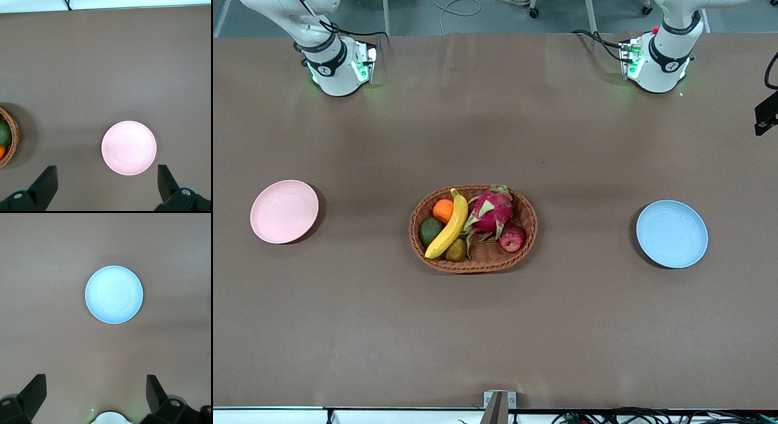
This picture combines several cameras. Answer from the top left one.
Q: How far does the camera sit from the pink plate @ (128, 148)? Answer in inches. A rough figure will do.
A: 24 inches
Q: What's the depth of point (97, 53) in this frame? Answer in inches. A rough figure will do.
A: 25 inches
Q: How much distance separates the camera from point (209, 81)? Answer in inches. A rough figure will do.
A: 24 inches
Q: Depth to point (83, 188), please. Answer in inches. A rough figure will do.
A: 25 inches
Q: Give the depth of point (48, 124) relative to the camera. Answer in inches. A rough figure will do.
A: 26 inches
